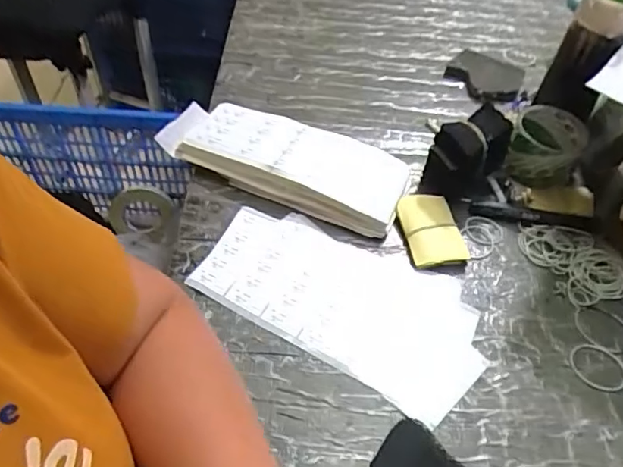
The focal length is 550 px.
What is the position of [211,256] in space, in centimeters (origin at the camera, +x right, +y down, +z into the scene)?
(-10.4, 2.4, 56.9)

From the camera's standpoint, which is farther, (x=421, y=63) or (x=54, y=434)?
(x=421, y=63)

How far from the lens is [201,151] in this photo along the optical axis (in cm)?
63.8

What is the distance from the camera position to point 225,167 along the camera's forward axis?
636 mm

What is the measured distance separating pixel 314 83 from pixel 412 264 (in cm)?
32.8

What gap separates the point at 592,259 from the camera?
1.948ft

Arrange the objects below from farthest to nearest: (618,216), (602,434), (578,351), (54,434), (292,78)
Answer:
(292,78) → (618,216) → (578,351) → (602,434) → (54,434)

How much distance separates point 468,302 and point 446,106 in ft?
1.097

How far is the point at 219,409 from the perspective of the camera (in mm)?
326

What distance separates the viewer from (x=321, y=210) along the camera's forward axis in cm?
61.4

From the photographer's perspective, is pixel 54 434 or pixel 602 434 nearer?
pixel 54 434

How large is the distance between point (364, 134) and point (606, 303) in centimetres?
34.7

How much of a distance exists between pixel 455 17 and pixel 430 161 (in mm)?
399

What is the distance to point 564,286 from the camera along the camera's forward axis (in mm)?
579

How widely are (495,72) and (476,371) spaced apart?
1.601 feet

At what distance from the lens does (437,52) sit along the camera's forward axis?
863mm

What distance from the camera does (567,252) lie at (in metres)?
0.604

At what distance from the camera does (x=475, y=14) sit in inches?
37.49

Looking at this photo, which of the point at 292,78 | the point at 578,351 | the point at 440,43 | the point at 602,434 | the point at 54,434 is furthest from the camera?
the point at 440,43

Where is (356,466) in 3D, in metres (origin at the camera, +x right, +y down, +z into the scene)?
(0.037, 0.193, 0.452)

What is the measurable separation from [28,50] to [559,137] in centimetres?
110.5

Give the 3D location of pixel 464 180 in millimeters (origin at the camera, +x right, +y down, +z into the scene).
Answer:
(182, -63, 649)

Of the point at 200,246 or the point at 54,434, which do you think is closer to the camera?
the point at 54,434
